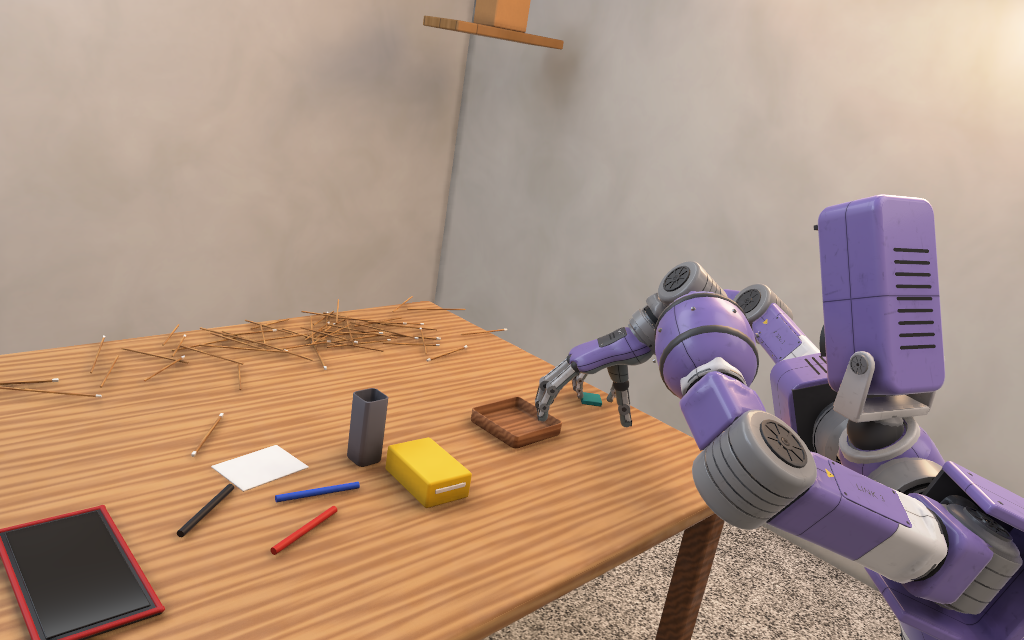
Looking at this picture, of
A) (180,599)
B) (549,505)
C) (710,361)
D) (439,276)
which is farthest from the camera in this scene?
(439,276)

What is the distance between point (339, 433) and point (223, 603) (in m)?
0.502

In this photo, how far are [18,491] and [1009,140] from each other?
2.437m

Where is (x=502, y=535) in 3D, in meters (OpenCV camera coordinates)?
(-0.015, 0.349, 1.274)

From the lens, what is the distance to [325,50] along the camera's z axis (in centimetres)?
314.1

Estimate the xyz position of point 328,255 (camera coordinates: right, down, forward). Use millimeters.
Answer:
(-813, -286, 3481)

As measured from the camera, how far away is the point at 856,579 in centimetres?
260.4

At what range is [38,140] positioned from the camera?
255.5cm

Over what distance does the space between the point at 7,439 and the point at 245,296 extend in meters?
1.998

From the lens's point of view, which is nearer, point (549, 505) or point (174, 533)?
point (174, 533)

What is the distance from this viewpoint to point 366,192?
3508mm

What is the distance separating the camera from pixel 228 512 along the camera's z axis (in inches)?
47.86

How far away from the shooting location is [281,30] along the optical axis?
2989 mm

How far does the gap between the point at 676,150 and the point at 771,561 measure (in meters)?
1.483

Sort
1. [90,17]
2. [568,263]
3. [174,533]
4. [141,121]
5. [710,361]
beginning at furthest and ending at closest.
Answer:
1. [568,263]
2. [141,121]
3. [90,17]
4. [174,533]
5. [710,361]

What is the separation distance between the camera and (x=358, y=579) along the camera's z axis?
1116 millimetres

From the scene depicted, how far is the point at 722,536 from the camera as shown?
272.3 centimetres

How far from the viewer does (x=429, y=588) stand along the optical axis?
112.2cm

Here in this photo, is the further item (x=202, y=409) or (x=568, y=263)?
(x=568, y=263)

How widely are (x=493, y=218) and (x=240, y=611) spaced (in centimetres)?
276.7

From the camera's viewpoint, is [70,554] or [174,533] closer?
[70,554]

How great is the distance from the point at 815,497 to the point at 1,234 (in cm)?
270.7

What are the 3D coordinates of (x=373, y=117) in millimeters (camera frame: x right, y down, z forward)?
(-600, -877, 3401)
